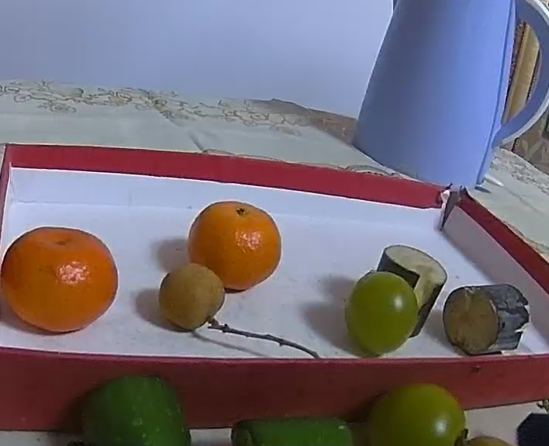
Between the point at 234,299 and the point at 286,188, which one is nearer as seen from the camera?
the point at 234,299

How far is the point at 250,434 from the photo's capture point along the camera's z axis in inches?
5.84

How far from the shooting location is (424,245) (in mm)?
399

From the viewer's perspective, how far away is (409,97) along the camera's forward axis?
1.900ft

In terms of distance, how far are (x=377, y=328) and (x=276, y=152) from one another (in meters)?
0.308

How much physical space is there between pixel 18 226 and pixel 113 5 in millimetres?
968

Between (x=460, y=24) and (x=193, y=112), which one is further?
(x=193, y=112)

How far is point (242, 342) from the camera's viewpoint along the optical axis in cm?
23.7

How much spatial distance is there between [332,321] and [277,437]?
0.427 feet

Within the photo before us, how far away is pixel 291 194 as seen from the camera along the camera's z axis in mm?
375

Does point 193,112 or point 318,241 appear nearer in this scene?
point 318,241

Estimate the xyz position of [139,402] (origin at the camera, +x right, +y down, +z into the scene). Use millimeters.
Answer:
(-35, 47, 143)

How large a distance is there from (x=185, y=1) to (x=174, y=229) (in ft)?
3.062

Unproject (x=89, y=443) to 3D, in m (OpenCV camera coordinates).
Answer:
(-0.048, 0.058, 0.138)

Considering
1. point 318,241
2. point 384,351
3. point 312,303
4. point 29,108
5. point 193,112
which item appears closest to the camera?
point 384,351

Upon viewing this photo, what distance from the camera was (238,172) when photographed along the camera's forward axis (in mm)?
358

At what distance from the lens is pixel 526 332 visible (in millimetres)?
326

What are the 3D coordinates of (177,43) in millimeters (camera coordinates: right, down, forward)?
(-186, -375, 1152)

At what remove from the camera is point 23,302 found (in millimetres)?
195

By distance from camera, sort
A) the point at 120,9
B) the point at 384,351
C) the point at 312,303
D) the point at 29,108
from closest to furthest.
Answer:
the point at 384,351 < the point at 312,303 < the point at 29,108 < the point at 120,9

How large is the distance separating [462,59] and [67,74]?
0.882 metres

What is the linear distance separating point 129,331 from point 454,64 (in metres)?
0.466

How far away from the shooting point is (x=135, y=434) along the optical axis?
134 millimetres
